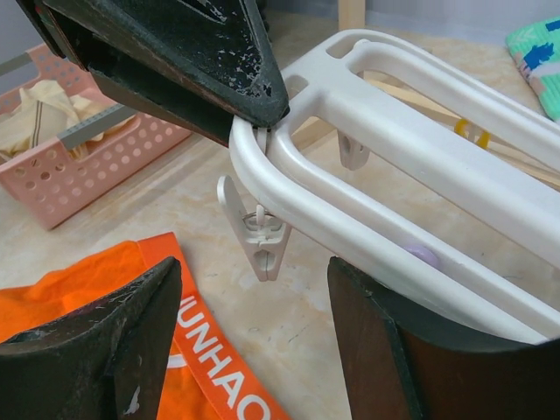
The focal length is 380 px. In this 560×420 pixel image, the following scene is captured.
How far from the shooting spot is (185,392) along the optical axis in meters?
0.223

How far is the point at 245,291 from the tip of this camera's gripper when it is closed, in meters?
0.142

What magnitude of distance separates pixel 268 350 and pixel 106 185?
253 mm

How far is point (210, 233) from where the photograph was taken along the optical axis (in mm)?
332

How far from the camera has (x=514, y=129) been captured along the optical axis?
160 mm

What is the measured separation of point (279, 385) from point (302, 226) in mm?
161

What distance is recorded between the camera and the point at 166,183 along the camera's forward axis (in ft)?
1.284

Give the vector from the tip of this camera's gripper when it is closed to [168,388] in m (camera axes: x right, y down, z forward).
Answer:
(-0.058, 0.086, 0.075)

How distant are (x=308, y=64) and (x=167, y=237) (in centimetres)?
20.6

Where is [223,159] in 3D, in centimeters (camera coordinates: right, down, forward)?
(-6.1, -5.4, 40.7)

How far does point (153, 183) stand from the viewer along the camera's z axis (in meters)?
0.395

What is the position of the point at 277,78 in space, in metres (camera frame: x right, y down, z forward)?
(-0.001, -0.040, 0.116)

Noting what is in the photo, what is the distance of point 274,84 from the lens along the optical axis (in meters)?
0.116

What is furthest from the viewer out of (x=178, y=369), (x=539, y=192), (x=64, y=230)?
(x=64, y=230)

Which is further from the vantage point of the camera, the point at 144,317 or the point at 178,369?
the point at 178,369

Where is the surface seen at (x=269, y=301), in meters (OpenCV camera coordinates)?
(-0.008, 0.066, 0.274)

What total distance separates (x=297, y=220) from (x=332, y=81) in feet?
0.203

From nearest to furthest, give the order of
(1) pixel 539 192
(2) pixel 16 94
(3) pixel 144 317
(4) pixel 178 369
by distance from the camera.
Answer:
(3) pixel 144 317
(1) pixel 539 192
(4) pixel 178 369
(2) pixel 16 94

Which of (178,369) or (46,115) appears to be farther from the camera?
(46,115)

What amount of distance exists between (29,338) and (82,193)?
0.338 metres

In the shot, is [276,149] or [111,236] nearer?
[276,149]

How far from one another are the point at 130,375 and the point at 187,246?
0.785ft

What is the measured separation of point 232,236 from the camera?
1.067 feet

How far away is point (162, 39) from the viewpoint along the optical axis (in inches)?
4.27

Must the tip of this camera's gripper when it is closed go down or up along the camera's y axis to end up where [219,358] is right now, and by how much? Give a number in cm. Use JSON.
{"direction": "down", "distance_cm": 7.2}

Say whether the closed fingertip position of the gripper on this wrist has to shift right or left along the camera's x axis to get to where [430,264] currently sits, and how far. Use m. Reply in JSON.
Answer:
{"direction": "right", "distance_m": 0.050}

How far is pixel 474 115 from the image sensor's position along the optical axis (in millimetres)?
166
